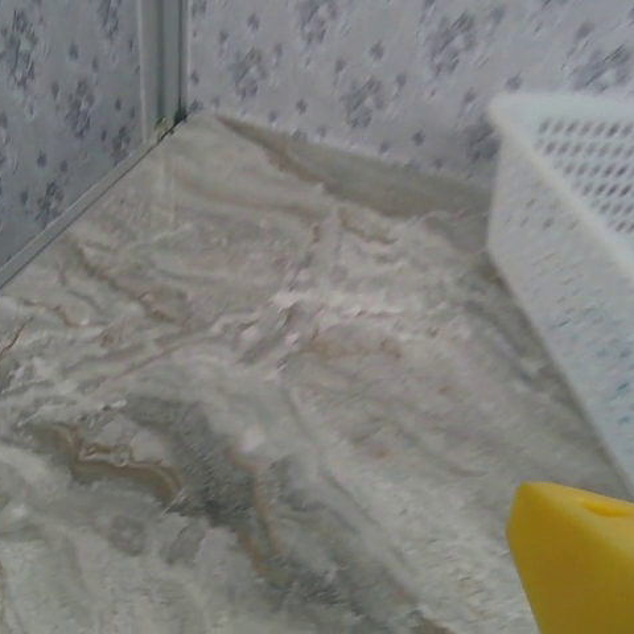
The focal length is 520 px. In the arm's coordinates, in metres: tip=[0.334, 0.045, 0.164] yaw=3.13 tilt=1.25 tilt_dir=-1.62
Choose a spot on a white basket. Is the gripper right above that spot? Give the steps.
White basket: pixel (573, 217)
Spot straight below the gripper: below the image
Offset right in the image ≈ 0.166 m
Offset up in the image ≈ 0.175 m
Image right, in the arm's axes = (cos(yaw), sin(yaw)) = (cos(3.13), sin(3.13)) = (-1.000, 0.012)
Image up, in the arm's axes = (-sin(yaw), cos(yaw)) = (-0.012, -1.000)
Move = offset right * image right + offset up * image up = 0.166 * (-1.000, 0.012) + 0.175 * (-0.012, -1.000) = (-0.168, -0.173) m
New position = tip + move = (0.334, 0.045) + (-0.168, -0.173) = (0.166, -0.128) m
Distance to move = sqrt((-0.168)^2 + (-0.173)^2) = 0.241 m
Lined up (within 0.02 m)? 0.241 >= 0.02, so no
